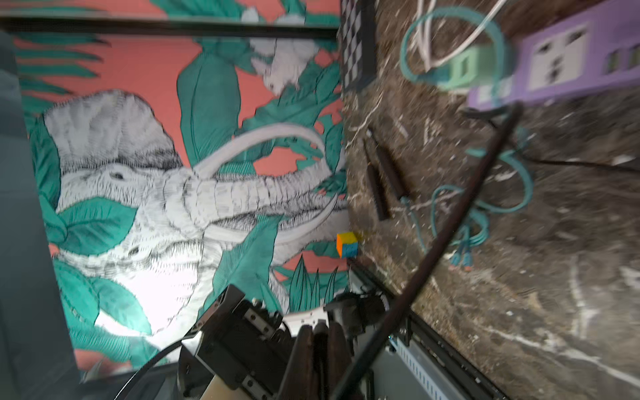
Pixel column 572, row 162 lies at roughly 19 cm from the camera.
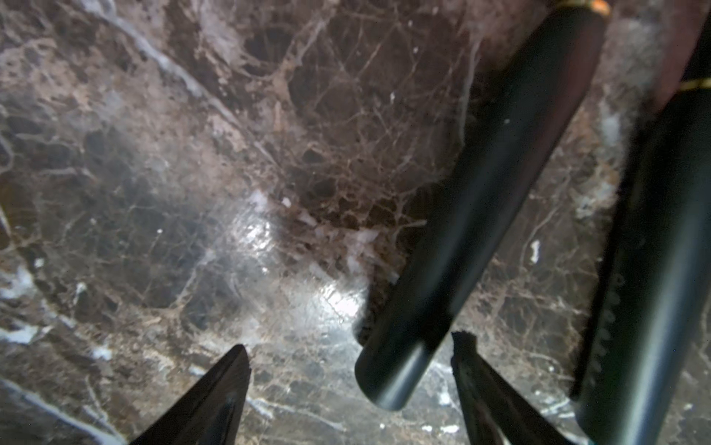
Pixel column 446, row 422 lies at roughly 13 cm from the camera.
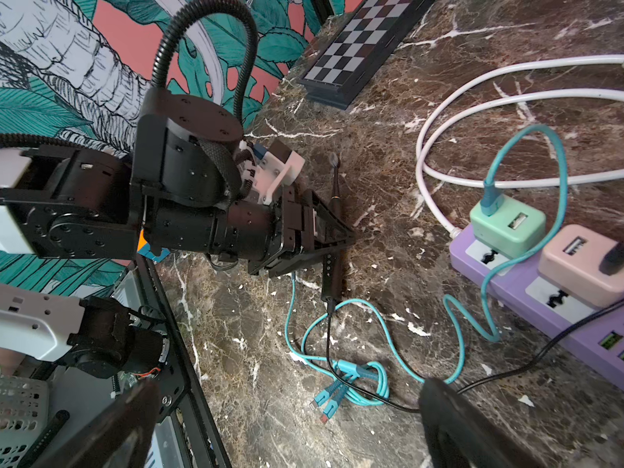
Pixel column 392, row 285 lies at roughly 30 cm from the camera.
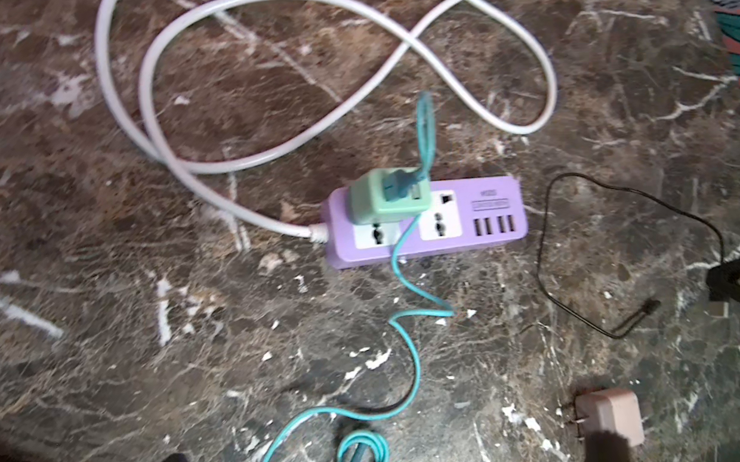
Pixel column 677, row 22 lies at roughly 48 cm from the camera.
